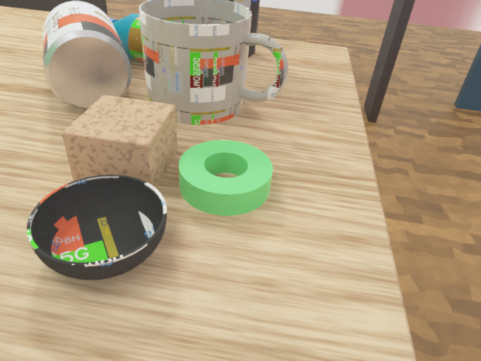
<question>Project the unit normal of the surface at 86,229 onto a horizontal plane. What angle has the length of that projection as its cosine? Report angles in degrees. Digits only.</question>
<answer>90</answer>
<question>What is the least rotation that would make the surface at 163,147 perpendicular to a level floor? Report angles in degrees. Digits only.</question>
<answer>0</answer>
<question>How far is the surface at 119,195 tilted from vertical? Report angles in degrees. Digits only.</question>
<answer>24</answer>
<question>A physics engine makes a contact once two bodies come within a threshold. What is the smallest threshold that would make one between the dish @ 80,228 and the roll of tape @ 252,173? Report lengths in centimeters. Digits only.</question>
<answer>2.5</answer>
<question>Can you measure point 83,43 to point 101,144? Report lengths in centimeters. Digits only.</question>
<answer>12.7</answer>
